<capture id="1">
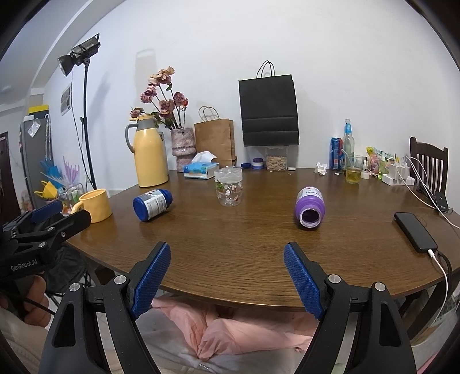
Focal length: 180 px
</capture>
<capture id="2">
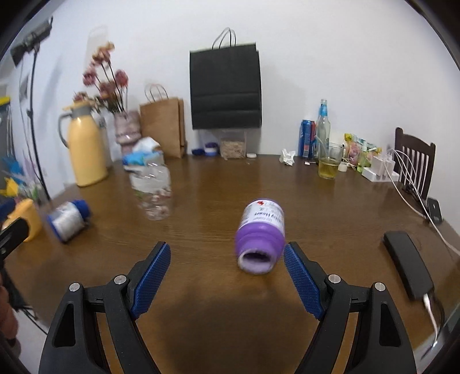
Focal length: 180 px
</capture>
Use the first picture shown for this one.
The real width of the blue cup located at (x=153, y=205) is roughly 2.4 inches.
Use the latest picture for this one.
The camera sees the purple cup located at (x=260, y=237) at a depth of 7.5 inches.
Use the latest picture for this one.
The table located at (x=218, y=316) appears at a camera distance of 6.1 inches.
